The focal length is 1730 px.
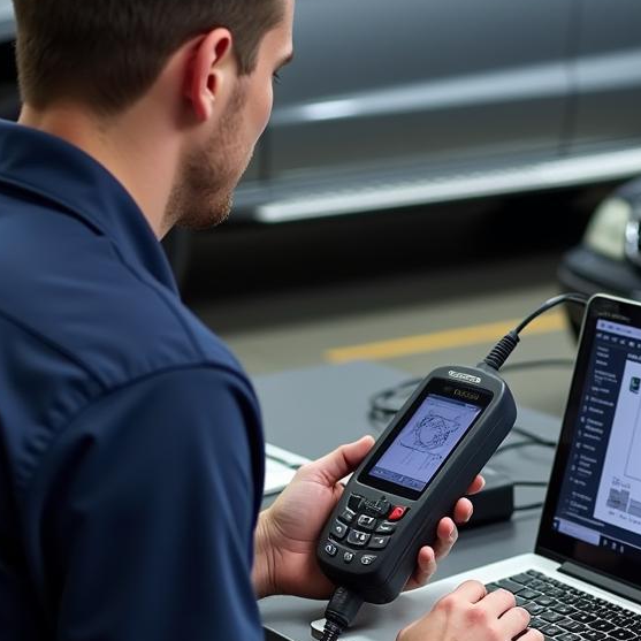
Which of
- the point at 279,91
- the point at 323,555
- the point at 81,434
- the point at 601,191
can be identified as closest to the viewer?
the point at 81,434

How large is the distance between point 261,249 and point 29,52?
17.2 feet

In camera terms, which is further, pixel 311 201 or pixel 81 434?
pixel 311 201

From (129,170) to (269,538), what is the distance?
0.57 metres

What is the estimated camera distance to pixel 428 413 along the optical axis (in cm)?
183

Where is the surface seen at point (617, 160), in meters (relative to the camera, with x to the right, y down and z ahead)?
(1.03, -0.55, 5.96)

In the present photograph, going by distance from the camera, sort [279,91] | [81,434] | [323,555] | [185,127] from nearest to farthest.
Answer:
1. [81,434]
2. [185,127]
3. [323,555]
4. [279,91]

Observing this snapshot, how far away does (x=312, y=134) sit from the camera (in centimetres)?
523

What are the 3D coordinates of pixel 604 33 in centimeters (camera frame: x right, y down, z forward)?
(95, -96, 577)

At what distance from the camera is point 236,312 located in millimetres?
5735

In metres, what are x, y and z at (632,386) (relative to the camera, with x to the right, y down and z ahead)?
(0.33, 0.07, 1.81)

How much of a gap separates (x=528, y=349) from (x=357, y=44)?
42.0 inches

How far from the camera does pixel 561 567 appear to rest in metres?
1.86

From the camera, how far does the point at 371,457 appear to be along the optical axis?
1.82 metres

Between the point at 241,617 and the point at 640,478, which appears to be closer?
the point at 241,617

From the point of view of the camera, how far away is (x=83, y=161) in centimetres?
135

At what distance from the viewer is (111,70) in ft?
4.48

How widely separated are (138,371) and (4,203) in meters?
0.24

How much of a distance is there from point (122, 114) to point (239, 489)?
0.34 m

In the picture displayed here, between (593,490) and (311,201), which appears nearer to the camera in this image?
(593,490)

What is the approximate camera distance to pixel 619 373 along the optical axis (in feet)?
5.99

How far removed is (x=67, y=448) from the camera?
120 centimetres

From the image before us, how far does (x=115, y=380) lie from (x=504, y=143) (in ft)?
15.1
